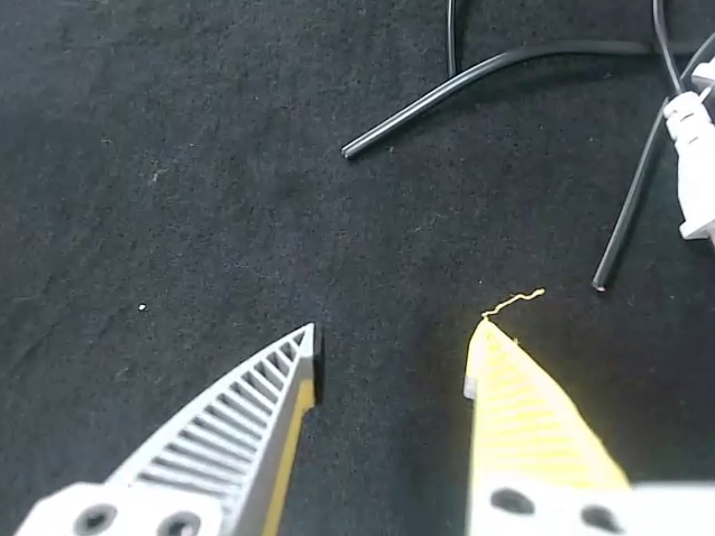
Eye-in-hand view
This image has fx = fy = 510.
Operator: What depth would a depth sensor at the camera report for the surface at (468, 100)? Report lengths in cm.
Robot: 17.0 cm
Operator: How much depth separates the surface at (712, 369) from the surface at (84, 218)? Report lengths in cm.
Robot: 5.4 cm
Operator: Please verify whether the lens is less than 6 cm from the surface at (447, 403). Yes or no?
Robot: no
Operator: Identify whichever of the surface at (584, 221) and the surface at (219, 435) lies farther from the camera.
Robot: the surface at (584, 221)
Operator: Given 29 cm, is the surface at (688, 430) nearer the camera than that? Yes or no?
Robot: yes
